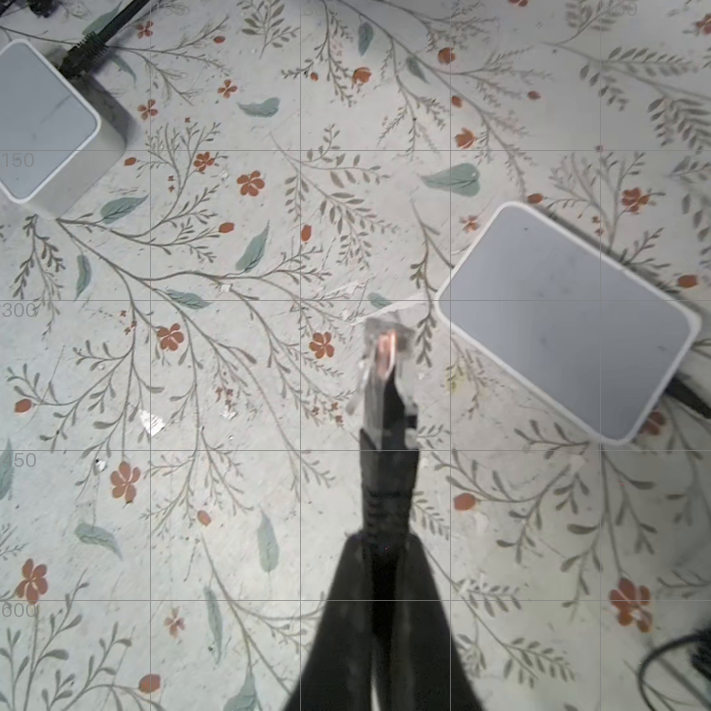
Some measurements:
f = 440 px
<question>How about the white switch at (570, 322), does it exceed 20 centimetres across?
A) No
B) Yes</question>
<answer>A</answer>
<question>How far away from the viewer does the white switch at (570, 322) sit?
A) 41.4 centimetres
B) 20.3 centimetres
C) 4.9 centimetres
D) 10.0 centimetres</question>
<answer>B</answer>
